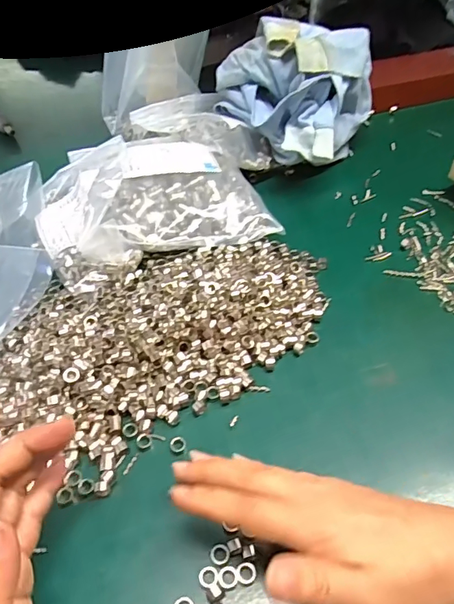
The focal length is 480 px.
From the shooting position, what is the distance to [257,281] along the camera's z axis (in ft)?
1.31

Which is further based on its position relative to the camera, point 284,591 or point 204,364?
point 204,364

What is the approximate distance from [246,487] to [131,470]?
0.09m

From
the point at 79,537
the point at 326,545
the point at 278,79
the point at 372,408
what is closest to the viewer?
the point at 326,545

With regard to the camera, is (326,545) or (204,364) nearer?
(326,545)

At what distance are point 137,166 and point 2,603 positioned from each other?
0.40 meters

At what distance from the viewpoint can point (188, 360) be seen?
14.06 inches

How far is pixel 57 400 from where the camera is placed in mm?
334

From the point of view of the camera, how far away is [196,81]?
24.09 inches

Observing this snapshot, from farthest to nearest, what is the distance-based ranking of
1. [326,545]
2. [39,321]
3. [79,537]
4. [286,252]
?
[286,252], [39,321], [79,537], [326,545]

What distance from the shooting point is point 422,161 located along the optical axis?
1.869 feet

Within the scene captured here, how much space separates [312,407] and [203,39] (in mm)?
463

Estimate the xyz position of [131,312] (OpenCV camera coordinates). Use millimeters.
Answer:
(-79, 9, 391)

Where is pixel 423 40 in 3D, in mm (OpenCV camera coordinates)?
(322, -430, 782)

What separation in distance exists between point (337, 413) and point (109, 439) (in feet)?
0.53

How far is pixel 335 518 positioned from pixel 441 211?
37.3cm

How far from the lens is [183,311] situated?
37.7 centimetres

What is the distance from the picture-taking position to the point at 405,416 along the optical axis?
33.5cm

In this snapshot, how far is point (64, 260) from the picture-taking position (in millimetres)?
433

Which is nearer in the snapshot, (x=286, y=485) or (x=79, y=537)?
(x=286, y=485)

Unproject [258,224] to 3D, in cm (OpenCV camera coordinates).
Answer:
(3.0, -7.5, 46.3)

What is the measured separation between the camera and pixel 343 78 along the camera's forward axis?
49.6 cm

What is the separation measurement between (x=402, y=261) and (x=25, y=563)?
0.38m
